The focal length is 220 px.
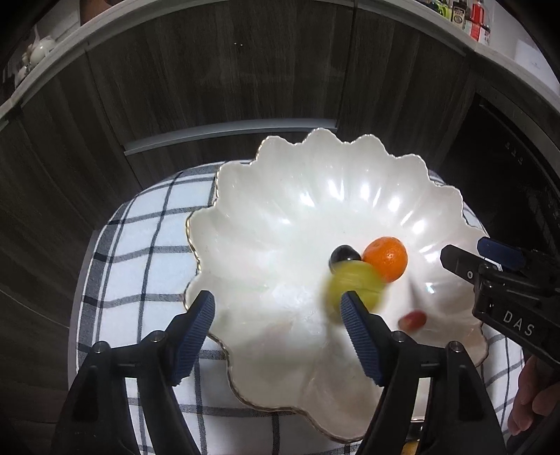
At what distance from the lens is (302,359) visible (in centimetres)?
14.6

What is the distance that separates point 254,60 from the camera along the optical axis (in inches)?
12.83

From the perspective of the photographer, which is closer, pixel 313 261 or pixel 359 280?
pixel 359 280

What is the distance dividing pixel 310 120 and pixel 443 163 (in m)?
0.472

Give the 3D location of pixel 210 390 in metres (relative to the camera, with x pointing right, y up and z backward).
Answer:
(-0.055, -0.125, -0.139)

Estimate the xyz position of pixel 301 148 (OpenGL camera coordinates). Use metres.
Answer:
(0.027, 0.098, -0.220)

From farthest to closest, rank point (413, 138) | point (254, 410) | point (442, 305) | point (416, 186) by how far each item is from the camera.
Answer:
1. point (413, 138)
2. point (416, 186)
3. point (442, 305)
4. point (254, 410)

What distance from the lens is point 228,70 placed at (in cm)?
33.9

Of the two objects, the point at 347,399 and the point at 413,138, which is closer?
the point at 347,399

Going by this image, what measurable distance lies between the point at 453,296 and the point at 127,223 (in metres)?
0.382

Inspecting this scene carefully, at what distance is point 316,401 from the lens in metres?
0.106

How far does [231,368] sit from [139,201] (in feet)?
0.821

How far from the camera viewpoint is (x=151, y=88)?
1.077ft

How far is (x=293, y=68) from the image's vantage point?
0.350 meters

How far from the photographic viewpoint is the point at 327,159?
227 millimetres

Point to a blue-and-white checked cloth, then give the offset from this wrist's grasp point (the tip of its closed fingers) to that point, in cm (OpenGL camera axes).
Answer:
(147, 245), offset (-14.6, 2.7, -8.0)

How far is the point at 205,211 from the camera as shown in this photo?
161 mm

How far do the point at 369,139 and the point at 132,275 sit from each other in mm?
307
